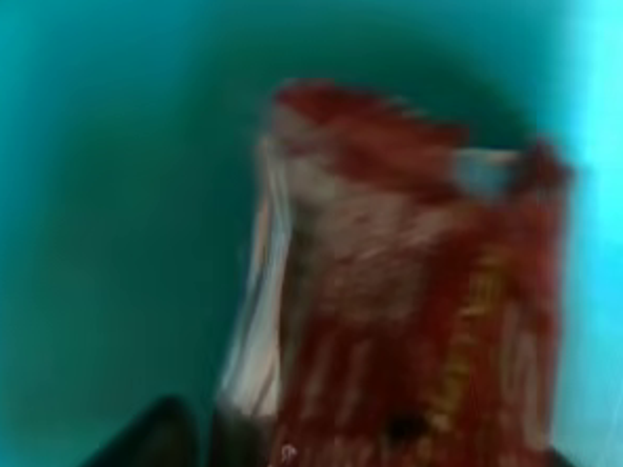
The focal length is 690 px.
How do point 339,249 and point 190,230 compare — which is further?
point 190,230

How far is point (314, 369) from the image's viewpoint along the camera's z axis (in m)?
0.073

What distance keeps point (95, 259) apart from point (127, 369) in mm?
18

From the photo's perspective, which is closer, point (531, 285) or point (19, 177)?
point (531, 285)

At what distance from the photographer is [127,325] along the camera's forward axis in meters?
0.105

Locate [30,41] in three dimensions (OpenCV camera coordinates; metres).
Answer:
(-0.039, -0.027, 0.095)

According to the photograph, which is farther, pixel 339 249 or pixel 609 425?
pixel 609 425

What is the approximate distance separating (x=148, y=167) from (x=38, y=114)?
17mm

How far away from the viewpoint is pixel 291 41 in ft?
0.293

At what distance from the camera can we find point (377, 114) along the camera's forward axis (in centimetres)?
8.0

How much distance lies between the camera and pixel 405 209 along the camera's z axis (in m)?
0.073

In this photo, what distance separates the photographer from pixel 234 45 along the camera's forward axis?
9.1 cm

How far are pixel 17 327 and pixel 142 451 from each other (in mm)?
42

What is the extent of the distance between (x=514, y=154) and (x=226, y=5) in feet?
0.139

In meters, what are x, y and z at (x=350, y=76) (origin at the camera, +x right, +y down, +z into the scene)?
(0.005, -0.021, 0.089)

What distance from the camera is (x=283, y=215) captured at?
0.077 meters

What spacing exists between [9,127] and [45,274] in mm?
23

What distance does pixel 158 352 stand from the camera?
0.106 metres

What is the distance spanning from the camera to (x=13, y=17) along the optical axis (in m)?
0.094

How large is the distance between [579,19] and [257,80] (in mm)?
42

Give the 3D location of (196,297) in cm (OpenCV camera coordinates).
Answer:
(-1.7, 0.9, 10.2)
